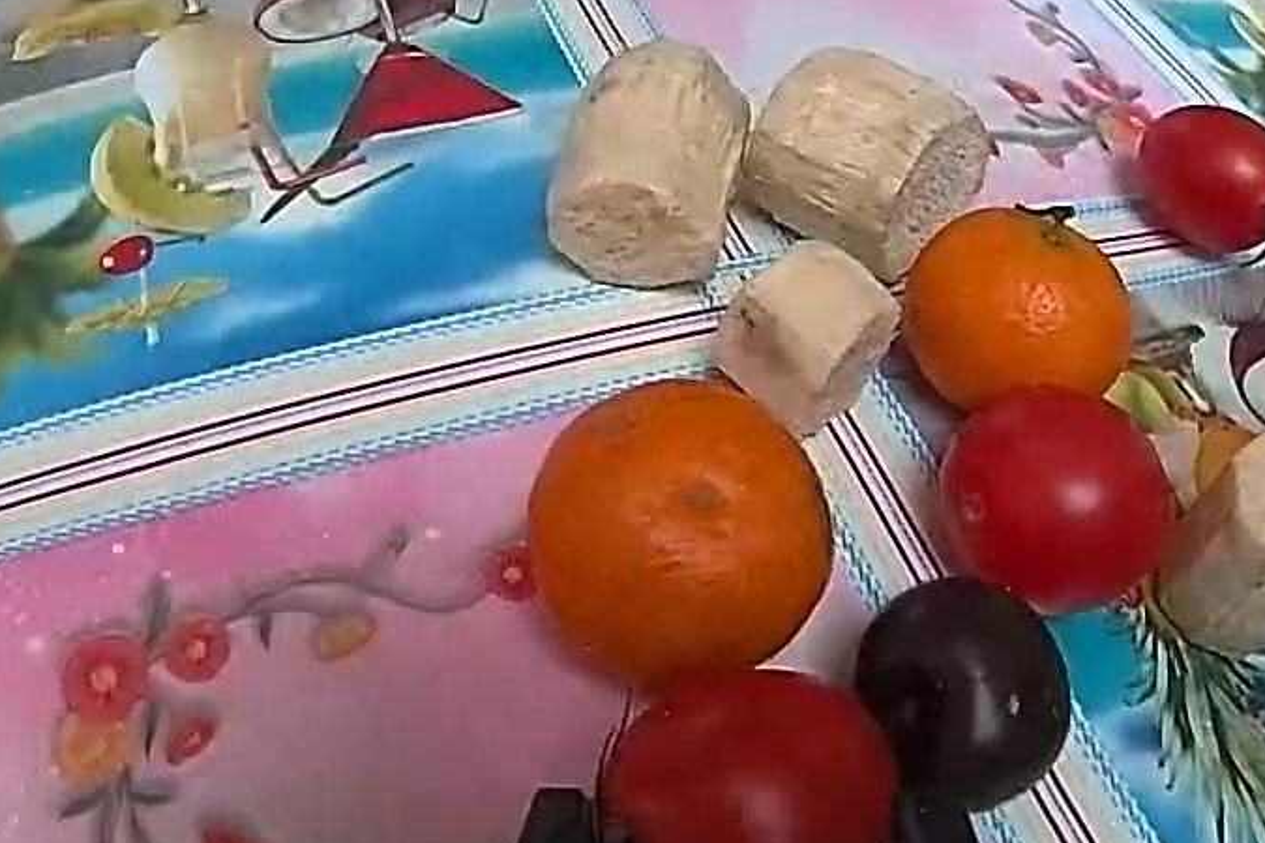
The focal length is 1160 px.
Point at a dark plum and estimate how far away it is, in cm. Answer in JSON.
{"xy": [966, 692], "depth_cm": 12.7}
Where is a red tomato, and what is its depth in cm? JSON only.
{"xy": [750, 808], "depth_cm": 10.8}
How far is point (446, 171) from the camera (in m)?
0.19
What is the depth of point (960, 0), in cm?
25.4
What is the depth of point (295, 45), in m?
0.20
